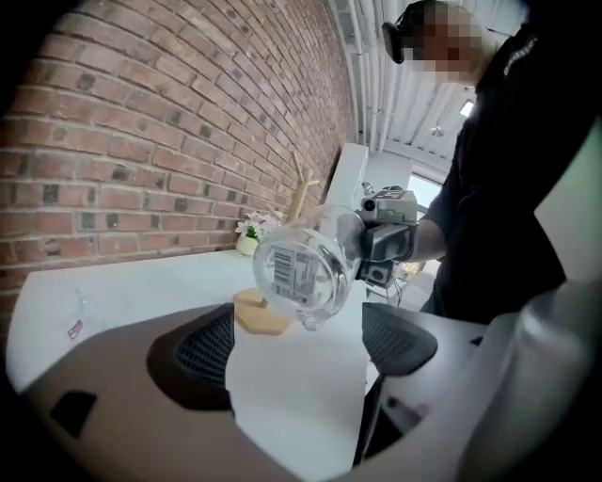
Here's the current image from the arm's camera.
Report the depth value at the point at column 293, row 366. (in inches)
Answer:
It's about 7.7 inches away.
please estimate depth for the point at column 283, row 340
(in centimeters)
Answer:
Roughly 25.1 centimeters from the viewpoint.
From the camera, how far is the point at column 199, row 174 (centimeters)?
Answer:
It's 37.0 centimeters away.
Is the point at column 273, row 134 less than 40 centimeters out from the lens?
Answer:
No.
